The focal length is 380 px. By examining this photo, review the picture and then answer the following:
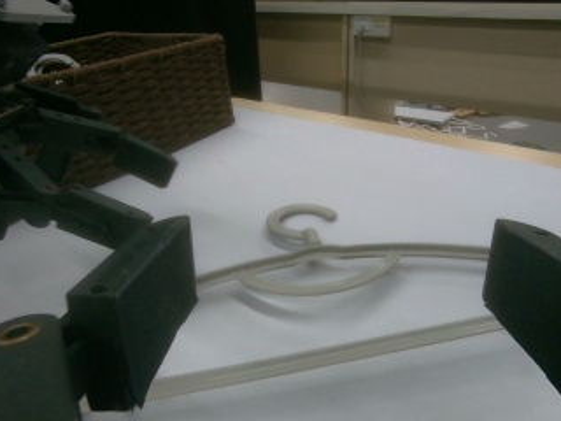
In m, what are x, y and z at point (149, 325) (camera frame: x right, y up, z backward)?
(-0.025, -0.022, -0.075)

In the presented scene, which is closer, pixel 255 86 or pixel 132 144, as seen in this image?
pixel 132 144

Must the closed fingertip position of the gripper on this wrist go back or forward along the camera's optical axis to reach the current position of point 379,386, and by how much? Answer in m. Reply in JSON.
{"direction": "forward", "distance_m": 0.095}

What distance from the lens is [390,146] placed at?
0.472 m

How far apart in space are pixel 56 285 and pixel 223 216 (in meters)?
0.143

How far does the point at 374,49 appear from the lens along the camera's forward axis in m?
1.718

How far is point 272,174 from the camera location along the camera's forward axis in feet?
1.402

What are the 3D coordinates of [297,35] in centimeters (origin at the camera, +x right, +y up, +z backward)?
(8.6, 87.4, -190.0)

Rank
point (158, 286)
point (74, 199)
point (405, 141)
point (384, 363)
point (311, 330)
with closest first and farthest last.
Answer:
point (158, 286)
point (74, 199)
point (384, 363)
point (311, 330)
point (405, 141)

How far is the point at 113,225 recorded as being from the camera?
0.197m

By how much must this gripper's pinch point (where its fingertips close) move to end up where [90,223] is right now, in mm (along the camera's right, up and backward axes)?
(-111, 2, -84)

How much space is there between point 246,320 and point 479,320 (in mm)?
151

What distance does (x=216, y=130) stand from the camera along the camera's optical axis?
0.548 meters

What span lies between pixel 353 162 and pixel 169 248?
14.89 inches

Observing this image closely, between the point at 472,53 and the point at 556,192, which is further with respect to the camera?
the point at 472,53

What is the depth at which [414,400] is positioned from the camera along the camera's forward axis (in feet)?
0.650

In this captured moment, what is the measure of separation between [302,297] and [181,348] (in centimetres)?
8.6

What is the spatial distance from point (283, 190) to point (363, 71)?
1.601 m

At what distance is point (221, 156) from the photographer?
18.69 inches

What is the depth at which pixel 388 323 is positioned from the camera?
243 mm

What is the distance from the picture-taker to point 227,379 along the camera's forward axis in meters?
0.218

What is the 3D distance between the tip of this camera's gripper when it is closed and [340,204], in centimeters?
25.9

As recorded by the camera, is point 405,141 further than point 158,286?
Yes

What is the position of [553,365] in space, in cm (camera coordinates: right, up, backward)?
(6.0, -3.4, -7.9)

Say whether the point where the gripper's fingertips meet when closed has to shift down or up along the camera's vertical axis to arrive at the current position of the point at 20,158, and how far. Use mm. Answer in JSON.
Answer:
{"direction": "up", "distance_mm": 34}

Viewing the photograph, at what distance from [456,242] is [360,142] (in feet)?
0.720

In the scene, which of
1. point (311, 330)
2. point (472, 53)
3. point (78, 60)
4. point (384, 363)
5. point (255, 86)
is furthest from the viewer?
point (472, 53)
